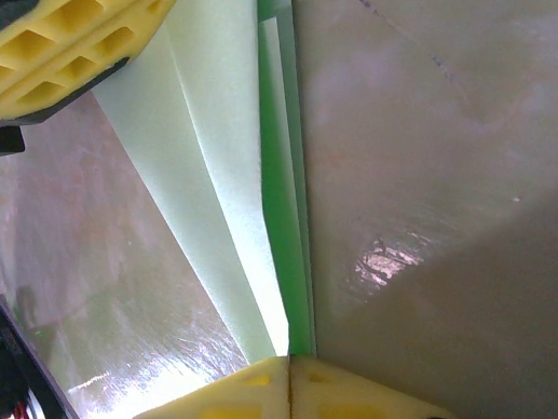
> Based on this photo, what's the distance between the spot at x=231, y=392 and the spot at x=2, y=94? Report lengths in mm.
Roughly 82 mm in a straight line.
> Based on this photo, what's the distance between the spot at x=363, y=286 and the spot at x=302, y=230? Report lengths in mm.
Roughly 16 mm in a straight line.
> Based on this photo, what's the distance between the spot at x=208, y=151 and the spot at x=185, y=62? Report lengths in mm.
Roughly 22 mm in a straight line.
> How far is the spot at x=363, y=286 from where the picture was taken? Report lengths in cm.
Depth: 7.7 cm.
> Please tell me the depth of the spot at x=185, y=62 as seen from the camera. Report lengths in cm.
About 9.9 cm from the camera.
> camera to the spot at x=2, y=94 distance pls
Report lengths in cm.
I'd estimate 9.4 cm.
